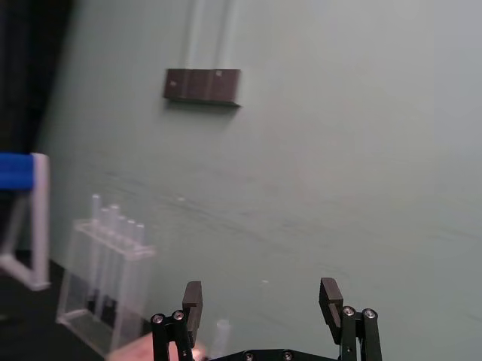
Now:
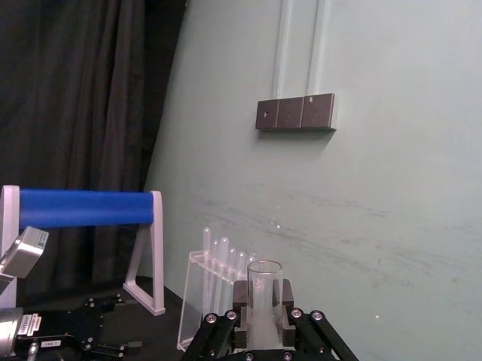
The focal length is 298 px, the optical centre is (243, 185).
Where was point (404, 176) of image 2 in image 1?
[296, 155]
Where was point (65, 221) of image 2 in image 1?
out of view
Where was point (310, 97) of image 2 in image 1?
[218, 71]
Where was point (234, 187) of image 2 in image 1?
[137, 157]
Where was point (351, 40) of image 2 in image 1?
[260, 20]
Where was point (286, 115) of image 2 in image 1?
[194, 86]
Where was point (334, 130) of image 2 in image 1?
[239, 106]
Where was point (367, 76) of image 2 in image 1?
[272, 57]
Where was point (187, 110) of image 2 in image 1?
[87, 68]
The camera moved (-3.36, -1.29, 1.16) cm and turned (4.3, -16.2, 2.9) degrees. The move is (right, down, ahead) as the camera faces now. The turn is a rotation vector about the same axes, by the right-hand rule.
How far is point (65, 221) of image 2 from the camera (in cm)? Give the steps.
In image 1: out of view, so can't triangulate
Depth by eye ~ 55.1 cm
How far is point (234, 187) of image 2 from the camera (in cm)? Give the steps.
In image 1: (137, 157)
Lens distortion: small
Corrected for the turn = (137, 157) rotated by (-4.3, 16.2, -2.9) degrees = (225, 184)
Disparity in x = 225 - 234 = -9 px, too small to triangulate
Depth by eye ~ 103.8 cm
